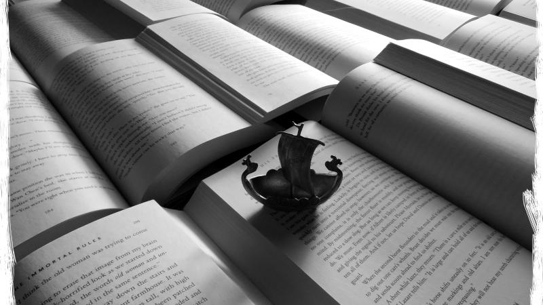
Estimate the distance between the camera and the open book at (x=463, y=78). In millimeters, please. No need to be exact. Leave out the unit.

512

